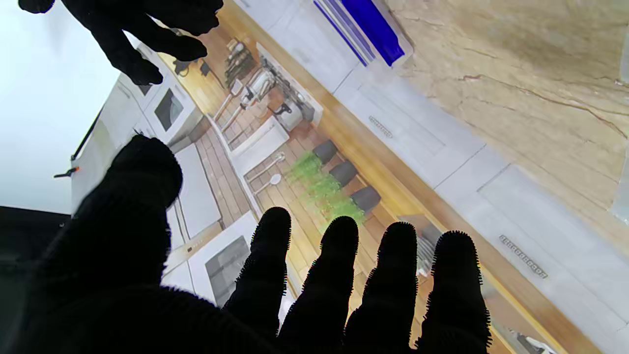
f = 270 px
Estimate the distance from the camera to pixel column 237, row 93. [centimeters] Reply in plain English.

From the viewpoint of this photo, pixel column 237, row 93 is 84.9 centimeters away.

Depth-wise, pixel column 582, row 275 or pixel column 333, row 85: which comes first? Reply in plain English.

The nearer to the camera, of pixel column 582, row 275 and pixel column 333, row 85, is pixel column 582, row 275.

Would you say pixel column 564, row 81 is behind pixel column 344, row 201, depth-wise, from the camera's view?

no

What distance is there between pixel column 582, row 275 and pixel column 237, row 93? [centimeters] Reply in plain English.

Pixel column 237, row 93 lies at a distance from pixel column 582, row 275 of about 88.0 centimeters.

